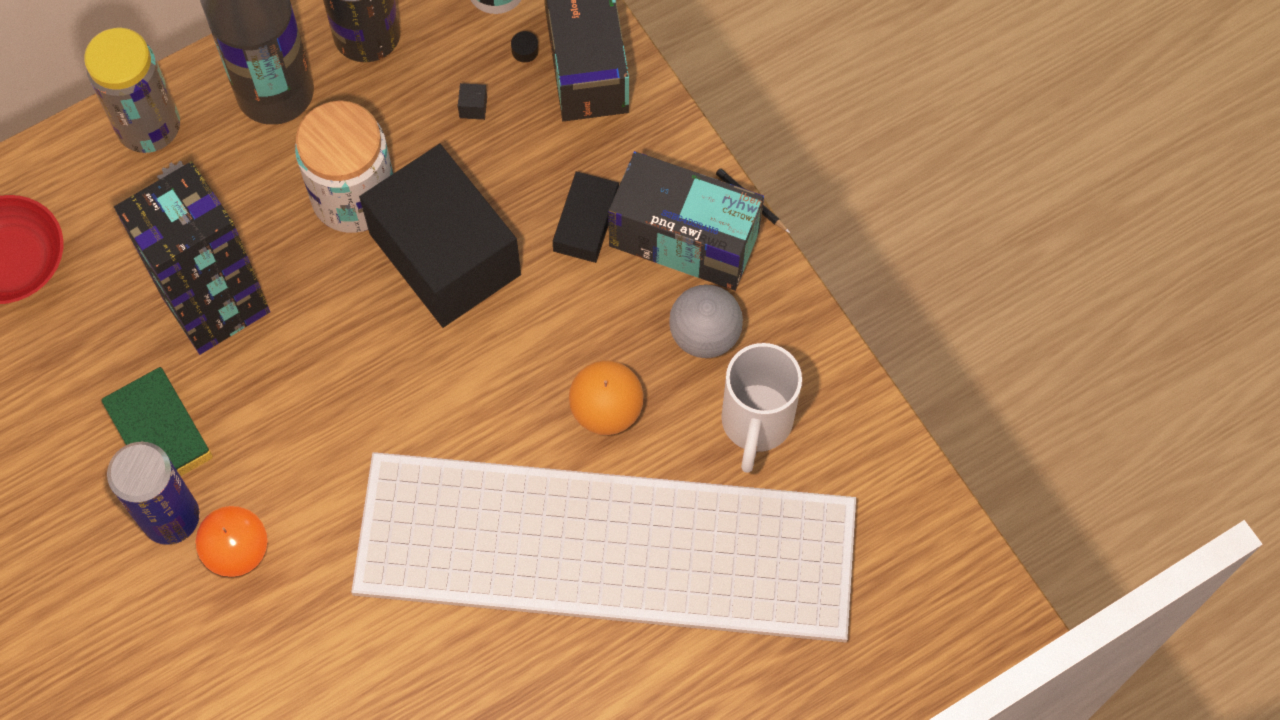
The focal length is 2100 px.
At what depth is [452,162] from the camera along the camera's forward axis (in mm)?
1907

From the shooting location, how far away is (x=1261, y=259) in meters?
2.653

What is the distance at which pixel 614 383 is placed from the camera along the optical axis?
6.080 ft

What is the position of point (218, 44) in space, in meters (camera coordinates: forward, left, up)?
(1.897, 0.381, 0.285)

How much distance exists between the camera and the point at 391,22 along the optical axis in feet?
6.556

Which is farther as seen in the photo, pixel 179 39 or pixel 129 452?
pixel 179 39

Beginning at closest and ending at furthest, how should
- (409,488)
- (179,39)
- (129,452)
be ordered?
(129,452) < (409,488) < (179,39)

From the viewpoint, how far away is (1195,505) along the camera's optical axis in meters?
2.535

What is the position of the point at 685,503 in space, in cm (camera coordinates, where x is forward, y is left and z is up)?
(185.9, -4.0, -12.7)

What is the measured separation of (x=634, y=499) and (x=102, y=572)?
474 mm

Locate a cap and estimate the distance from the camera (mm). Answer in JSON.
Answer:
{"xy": [524, 46], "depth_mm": 2028}

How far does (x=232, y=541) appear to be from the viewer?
1.805 metres

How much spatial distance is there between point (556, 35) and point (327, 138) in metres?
0.247

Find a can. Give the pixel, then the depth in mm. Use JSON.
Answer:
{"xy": [153, 493], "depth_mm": 1740}

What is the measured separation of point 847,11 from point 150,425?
126.5 centimetres

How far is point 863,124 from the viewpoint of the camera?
272.1cm

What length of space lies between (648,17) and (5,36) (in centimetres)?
84.5

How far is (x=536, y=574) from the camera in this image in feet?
6.031
